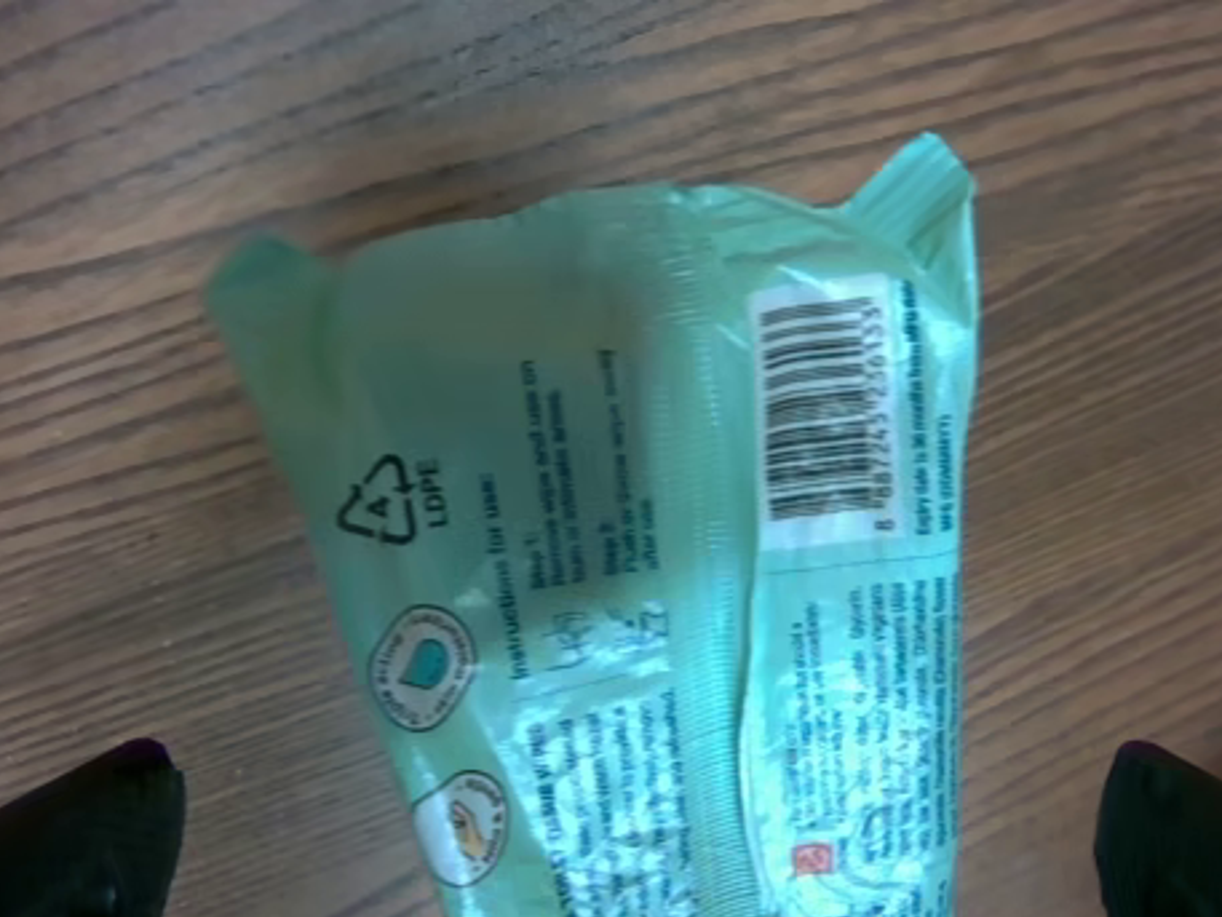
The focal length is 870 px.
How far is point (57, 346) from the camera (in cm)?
16.7
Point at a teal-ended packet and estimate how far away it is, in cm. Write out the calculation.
Location: (616, 391)
Opposite edges: (349, 640), (959, 544)
Apparent span = sqrt((959 - 349)^2 + (640 - 544)^2) = 618 px
Actual span: about 6.7 cm
Depth = focal length * actual span / apparent span = 870 * 6.7 / 618 = 9.4 cm
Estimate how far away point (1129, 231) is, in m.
0.21
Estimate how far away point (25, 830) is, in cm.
7.3
